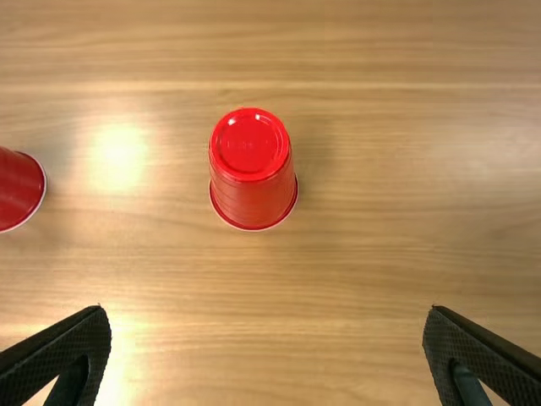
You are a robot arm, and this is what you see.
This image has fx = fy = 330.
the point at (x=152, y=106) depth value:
388 mm.
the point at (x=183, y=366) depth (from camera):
317 mm.
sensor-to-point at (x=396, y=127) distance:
383 mm.
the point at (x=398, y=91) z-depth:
395 mm.
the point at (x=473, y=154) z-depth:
375 mm.
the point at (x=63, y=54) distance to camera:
406 mm.
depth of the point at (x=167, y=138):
378 mm.
